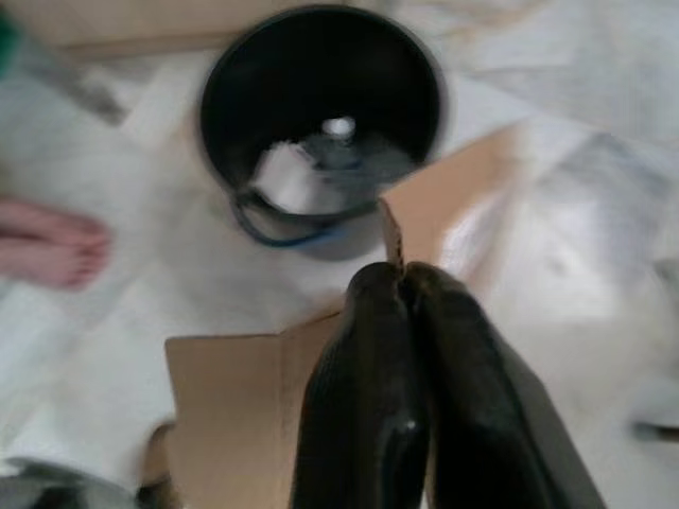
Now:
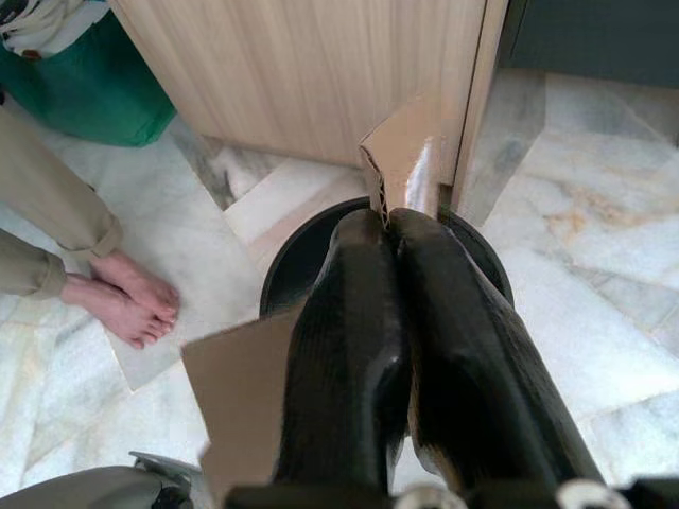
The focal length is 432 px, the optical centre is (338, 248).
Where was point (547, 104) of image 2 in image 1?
out of view
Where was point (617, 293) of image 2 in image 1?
[517, 84]
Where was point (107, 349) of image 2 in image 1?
[44, 304]
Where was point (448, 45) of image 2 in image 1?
out of view
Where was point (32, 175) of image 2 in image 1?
out of view
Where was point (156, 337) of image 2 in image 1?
[95, 272]
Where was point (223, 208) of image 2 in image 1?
[116, 125]
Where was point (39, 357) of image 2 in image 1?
out of view
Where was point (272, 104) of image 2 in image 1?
out of view
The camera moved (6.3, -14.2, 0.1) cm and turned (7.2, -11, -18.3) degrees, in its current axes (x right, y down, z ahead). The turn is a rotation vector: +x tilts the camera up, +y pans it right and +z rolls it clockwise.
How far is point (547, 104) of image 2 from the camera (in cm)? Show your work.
Match in image 1: out of view, so can't triangulate
Depth by eye ≈ 91.8 cm
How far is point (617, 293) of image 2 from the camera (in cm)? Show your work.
Match in image 1: (517, 84)
Lens distortion: small
Corrected for the turn = (517, 84) rotated by (-7.2, 11, 18.3) degrees = (654, 210)
Shift in y = 210 - 293 = -83 px
Pixels from centre = 210 - 248 = -38 px
Depth = (focal length · move down - pixels from centre · move ahead) / shift = (432 · (-14.2) - (-38) · 0.1) / (-83) = (-6134.4 - (-3.8)) / (-83) = -6130.6 / (-83) = 73.9 cm
